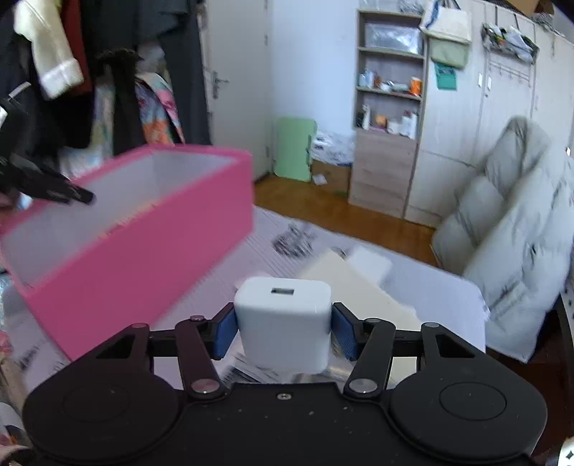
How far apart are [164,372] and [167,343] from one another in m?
0.142

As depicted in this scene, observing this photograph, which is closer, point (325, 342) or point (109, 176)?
point (325, 342)

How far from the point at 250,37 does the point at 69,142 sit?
5.879 feet

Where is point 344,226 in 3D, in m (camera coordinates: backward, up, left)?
(-1.820, 0.163, -0.429)

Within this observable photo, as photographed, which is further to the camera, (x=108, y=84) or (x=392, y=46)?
(x=392, y=46)

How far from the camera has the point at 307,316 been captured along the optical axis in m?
0.115

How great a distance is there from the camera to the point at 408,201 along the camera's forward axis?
1.813m

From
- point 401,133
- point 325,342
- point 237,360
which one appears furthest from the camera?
point 401,133

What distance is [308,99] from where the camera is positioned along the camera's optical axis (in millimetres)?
2051

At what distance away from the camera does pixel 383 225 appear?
72.47 inches

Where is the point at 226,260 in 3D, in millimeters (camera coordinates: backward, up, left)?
(-320, -12, 69)

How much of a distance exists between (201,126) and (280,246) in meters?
0.820

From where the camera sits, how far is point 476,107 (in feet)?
3.872

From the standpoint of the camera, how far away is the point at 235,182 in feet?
0.954

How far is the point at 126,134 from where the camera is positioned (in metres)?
0.843

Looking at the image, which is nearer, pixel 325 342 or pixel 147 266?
pixel 325 342

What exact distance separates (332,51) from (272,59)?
57.5 centimetres

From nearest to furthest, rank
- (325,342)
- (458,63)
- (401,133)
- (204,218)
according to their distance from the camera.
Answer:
1. (325,342)
2. (204,218)
3. (458,63)
4. (401,133)

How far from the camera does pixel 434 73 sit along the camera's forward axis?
1210 mm

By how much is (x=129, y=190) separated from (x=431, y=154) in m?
1.803

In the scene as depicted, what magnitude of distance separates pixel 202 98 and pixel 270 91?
1.531 m

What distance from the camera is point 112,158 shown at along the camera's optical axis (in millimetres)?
819

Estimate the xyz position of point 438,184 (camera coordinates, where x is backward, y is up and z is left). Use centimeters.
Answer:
(-160.5, 46.5, -109.7)
